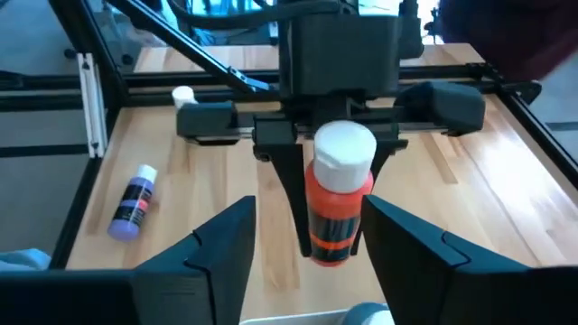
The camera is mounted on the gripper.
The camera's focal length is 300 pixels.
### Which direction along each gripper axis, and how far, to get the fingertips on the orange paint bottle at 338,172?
11 millimetres right, 6 millimetres up and 20 millimetres forward

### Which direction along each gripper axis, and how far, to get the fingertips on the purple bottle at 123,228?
206 millimetres left, 143 millimetres down and 200 millimetres forward

